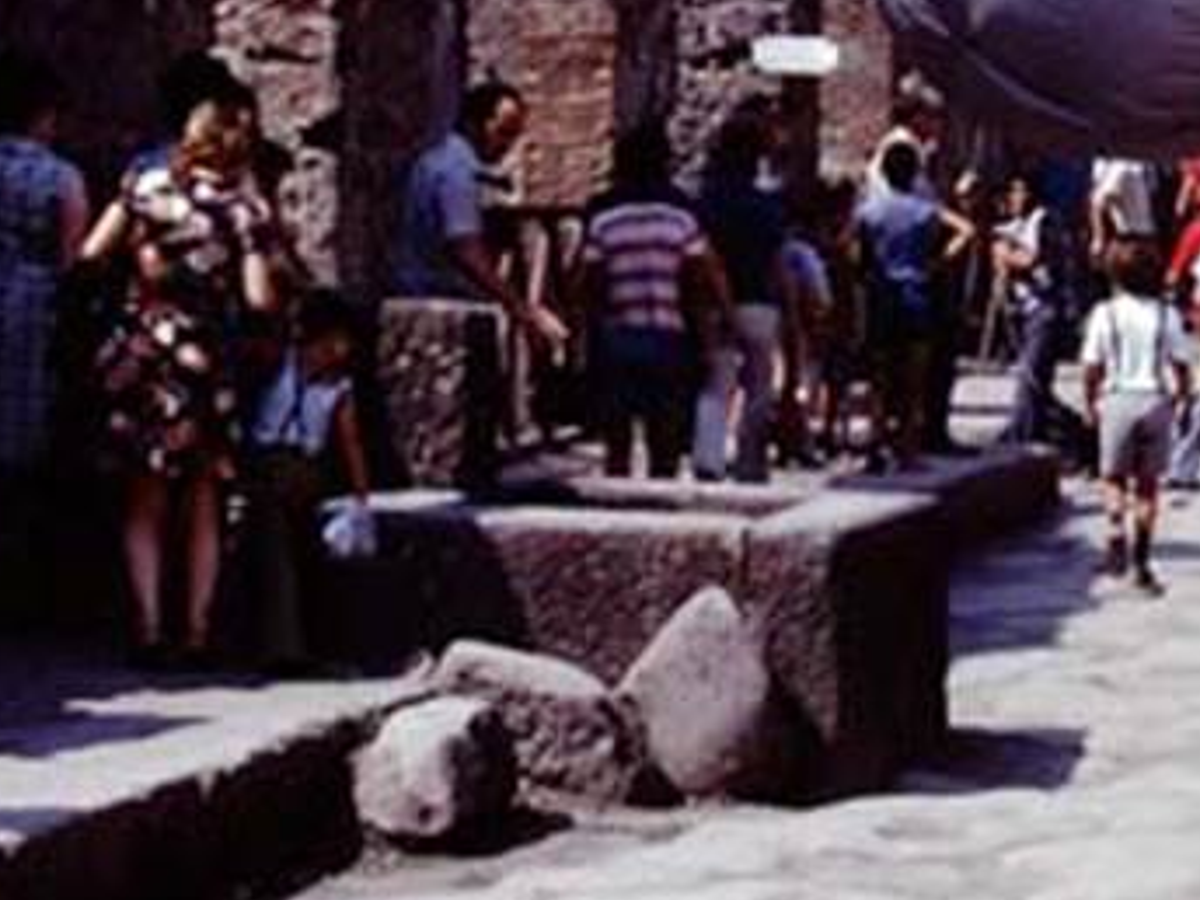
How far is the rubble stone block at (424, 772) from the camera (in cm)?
751.6
